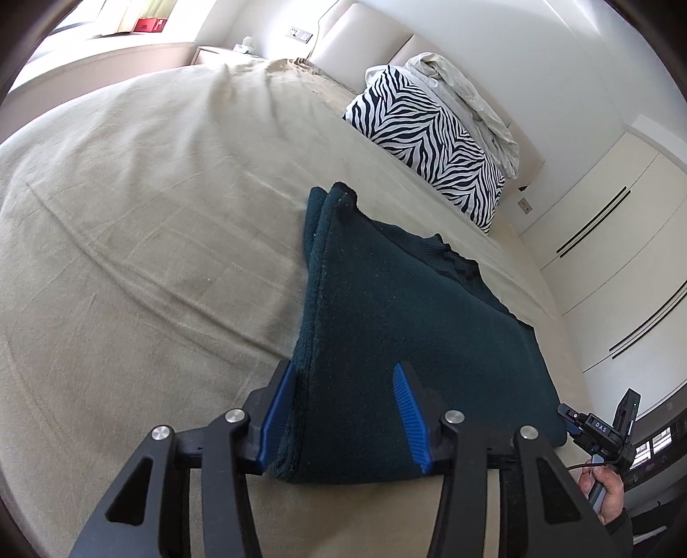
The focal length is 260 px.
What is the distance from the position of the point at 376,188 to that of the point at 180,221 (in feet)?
0.99

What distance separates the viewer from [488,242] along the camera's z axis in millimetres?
665

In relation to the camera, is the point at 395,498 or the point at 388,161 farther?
the point at 388,161

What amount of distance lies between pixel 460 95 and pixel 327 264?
92.9 cm

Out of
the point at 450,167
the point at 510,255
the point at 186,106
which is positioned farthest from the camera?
the point at 510,255

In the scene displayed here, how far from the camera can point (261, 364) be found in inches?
5.17

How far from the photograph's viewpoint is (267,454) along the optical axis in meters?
0.06

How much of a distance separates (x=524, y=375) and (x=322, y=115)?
62.9 centimetres

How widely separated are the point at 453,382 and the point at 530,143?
2.10 m

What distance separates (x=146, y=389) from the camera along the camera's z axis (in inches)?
3.45

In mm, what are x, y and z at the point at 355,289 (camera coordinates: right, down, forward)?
(9, -5, 187)

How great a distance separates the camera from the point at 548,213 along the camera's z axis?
174.5cm

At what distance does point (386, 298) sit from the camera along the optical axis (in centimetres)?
20.3

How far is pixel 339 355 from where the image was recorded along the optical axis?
0.15 meters

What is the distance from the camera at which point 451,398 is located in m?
0.19

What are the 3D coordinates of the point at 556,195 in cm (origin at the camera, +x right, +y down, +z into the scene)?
(188.4, -89.1, 163.0)

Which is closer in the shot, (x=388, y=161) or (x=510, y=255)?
(x=388, y=161)

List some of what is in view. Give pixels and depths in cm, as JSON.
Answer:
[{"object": "sweater", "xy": [387, 326], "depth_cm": 18.6}, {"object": "bed", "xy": [151, 215], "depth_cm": 12.9}]
